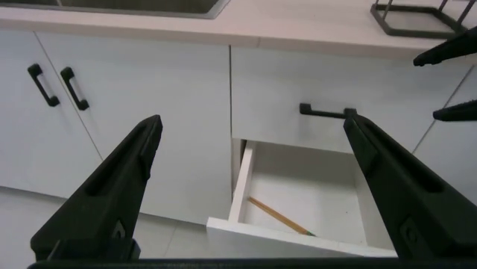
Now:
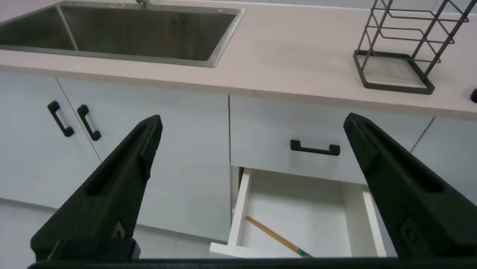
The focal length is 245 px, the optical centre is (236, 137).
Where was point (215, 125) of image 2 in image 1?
[215, 86]
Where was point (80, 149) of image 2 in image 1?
[66, 121]
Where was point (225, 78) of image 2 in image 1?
[226, 27]
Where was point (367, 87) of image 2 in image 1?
[390, 35]
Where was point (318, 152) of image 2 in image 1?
[332, 115]
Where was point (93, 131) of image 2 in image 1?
[80, 99]
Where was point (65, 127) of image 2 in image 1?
[50, 96]
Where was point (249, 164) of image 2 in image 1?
[252, 136]
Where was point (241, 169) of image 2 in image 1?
[244, 142]
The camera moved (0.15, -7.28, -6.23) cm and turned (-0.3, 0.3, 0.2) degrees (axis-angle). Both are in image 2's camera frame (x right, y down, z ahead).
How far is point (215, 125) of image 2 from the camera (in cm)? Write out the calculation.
In image 1: (215, 86)
Lens distortion: small
With the camera's turn undone = (215, 86) rotated by (0.3, -0.3, -0.2) degrees = (214, 85)
Disparity in y = 85 - 125 = -40 px
Pixels from centre = 85 - 137 = -52 px
Depth = (focal length × move down - pixels from centre × move ahead) / disparity = (245 × (-7.28) - (-52) × (-6.23)) / (-40) = (-1783.6 - 323.96) / (-40) = -2107.56 / (-40) = 52.7 cm
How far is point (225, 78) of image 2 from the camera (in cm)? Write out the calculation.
In image 1: (226, 27)
Lens distortion: small
With the camera's turn undone = (226, 27) rotated by (0.3, -0.3, -0.2) degrees = (224, 25)
Disparity in y = 25 - 78 = -53 px
Pixels from centre = 25 - 137 = -112 px
Depth = (focal length × move down - pixels from centre × move ahead) / disparity = (245 × (-7.28) - (-112) × (-6.23)) / (-53) = (-1783.6 - 697.76) / (-53) = -2481.36 / (-53) = 46.8 cm
